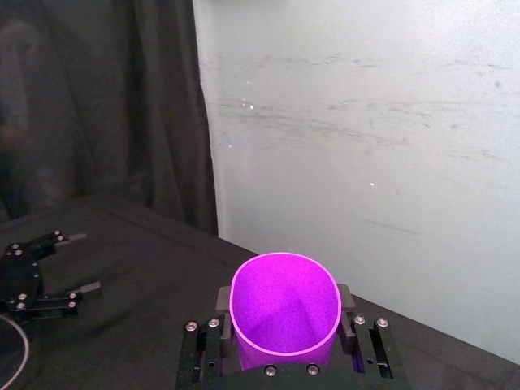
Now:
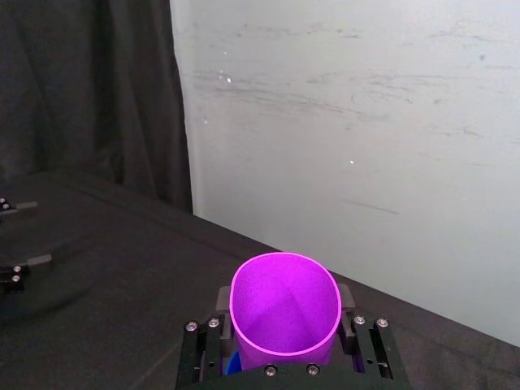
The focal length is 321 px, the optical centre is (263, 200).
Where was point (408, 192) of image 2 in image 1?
[429, 214]
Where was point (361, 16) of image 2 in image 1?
[378, 47]
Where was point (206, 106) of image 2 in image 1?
[230, 131]
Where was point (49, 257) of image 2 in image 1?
[98, 284]
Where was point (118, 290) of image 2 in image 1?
[155, 312]
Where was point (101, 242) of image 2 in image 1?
[137, 266]
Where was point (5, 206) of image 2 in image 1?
[60, 238]
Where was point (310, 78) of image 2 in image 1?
[330, 105]
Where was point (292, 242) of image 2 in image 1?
hidden
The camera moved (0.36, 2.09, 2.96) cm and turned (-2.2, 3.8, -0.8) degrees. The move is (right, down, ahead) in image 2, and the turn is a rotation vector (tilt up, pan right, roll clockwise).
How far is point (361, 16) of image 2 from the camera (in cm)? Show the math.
In image 1: (378, 47)
Lens distortion: small
Corrected for the turn = (378, 47) rotated by (2.2, -3.8, 0.8) degrees = (359, 37)
Shift in y = 37 - 16 = 21 px
Pixels from centre = 37 - 200 = -163 px
Depth = (focal length × move down - pixels from centre × move ahead) / shift = (321 × 2.09 - (-163) × 2.96) / 21 = (670.89 - (-482.48)) / 21 = 1153.37 / 21 = 54.9 cm
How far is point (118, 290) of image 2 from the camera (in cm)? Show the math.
In image 1: (155, 312)
Lens distortion: small
Corrected for the turn = (155, 312) rotated by (2.2, -3.8, 0.8) degrees = (131, 299)
Shift in x = 131 - 118 = 13 px
Pixels from centre = 131 - 263 = -132 px
Depth = (focal length × move right - pixels from centre × move ahead) / shift = (321 × 0.36 - (-132) × 2.96) / 13 = (115.56 - (-390.72)) / 13 = 506.28 / 13 = 38.9 cm
